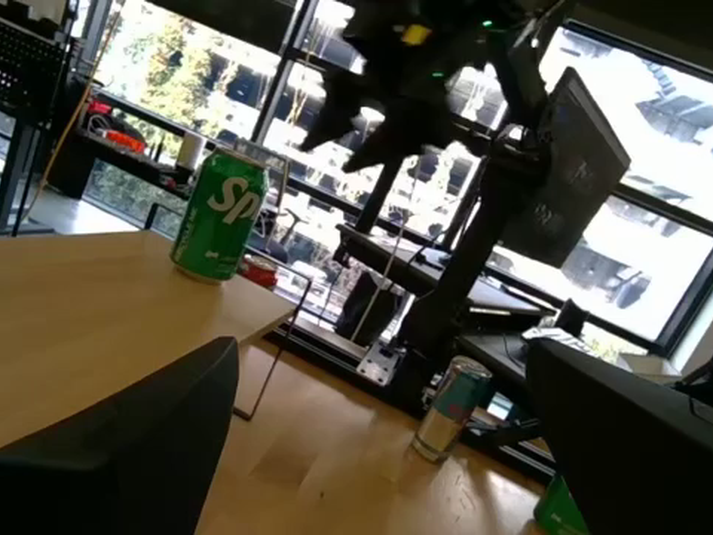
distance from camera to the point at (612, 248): 11.2 ft.
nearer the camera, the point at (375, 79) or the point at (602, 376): The point at (602, 376).
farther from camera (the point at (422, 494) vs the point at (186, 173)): The point at (186, 173).
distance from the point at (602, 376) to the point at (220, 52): 12.8 ft.
